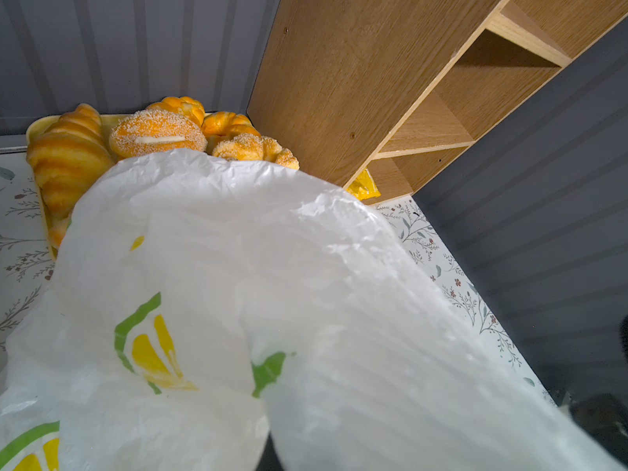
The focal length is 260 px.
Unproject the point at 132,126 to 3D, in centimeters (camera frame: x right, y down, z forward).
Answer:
(-21.5, -12.0, 30.0)

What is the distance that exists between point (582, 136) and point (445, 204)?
0.24 metres

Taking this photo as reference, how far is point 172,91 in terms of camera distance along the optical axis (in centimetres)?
40.1

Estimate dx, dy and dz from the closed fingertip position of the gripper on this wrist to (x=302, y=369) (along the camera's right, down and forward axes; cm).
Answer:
(0.1, 0.9, 3.3)

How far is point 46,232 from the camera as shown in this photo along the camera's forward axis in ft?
0.91

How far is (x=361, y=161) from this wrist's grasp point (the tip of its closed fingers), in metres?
0.29

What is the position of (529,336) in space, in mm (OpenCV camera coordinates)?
(457, 203, 593)

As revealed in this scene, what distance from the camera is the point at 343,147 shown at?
0.35 m

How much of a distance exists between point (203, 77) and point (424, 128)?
36.3cm

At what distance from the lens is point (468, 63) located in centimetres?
49.6

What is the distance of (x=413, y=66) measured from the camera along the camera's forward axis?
267mm

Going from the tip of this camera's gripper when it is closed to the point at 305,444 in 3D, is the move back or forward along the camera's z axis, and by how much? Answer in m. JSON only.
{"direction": "back", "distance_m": 0.028}

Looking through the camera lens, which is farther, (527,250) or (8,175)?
(527,250)

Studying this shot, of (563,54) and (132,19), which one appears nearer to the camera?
(132,19)

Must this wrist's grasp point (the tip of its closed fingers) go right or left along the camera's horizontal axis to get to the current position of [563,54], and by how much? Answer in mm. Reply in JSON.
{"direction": "right", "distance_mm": 337}

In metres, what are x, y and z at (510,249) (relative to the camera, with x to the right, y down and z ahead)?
(0.405, 0.027, 0.575)

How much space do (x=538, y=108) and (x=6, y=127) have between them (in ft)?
2.67

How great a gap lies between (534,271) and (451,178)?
0.781 ft

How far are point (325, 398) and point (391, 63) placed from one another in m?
0.30

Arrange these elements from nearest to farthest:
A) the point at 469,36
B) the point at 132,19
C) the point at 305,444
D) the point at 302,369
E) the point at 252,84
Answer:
1. the point at 305,444
2. the point at 302,369
3. the point at 469,36
4. the point at 132,19
5. the point at 252,84

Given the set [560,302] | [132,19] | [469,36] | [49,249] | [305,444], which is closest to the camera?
[305,444]

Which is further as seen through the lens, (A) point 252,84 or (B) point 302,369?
(A) point 252,84

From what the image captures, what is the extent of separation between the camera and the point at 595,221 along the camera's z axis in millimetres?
474

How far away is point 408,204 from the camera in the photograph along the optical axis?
61.9cm

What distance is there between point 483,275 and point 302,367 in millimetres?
636

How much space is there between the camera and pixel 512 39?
26.6 cm

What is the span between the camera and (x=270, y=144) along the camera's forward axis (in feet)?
1.27
